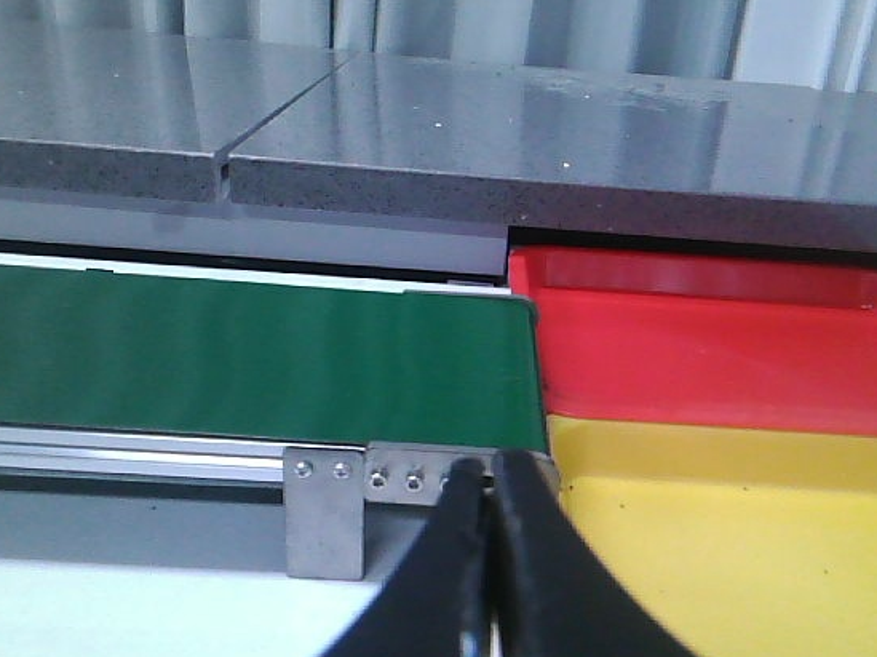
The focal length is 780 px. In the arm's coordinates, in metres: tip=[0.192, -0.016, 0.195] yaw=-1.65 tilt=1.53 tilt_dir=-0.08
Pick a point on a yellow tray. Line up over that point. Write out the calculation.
Yellow tray: pixel (810, 560)
Going straight down, the gripper lands: below the image
Gap right in the image ≈ 0.154 m
Gap up in the image ≈ 0.205 m
Image right, in the arm's axes = (cos(yaw), sin(yaw)) = (cos(-1.65), sin(-1.65)) = (-0.079, -0.997)
Image up, in the arm's axes = (-sin(yaw), cos(yaw)) = (0.997, -0.079)
Move = gap right × image right + gap up × image up = 0.154 × (-0.079, -0.997) + 0.205 × (0.997, -0.079) = (0.192, -0.170) m
New position = tip + move = (0.192, -0.016) + (0.192, -0.170) = (0.384, -0.186) m
Distance to move = √(0.192² + (-0.170)²) = 0.256 m
Already lined up (within 0.02 m)? 0.256 ≥ 0.02, so no
